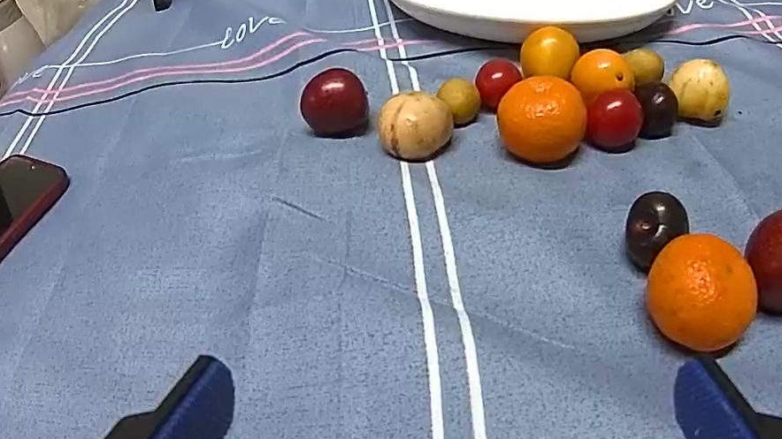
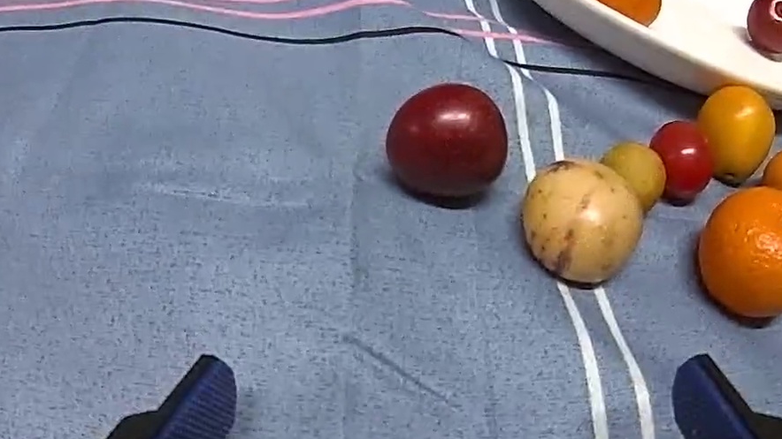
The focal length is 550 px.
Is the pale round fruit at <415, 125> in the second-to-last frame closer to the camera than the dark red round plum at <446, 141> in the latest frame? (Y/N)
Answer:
N
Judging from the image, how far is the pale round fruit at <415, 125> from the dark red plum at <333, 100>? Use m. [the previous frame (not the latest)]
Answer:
around 0.051 metres
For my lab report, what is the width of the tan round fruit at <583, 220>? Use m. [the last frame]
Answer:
around 0.038 metres
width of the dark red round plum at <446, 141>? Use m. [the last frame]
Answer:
around 0.039 metres
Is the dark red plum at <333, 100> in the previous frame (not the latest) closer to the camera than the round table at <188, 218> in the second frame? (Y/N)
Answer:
N
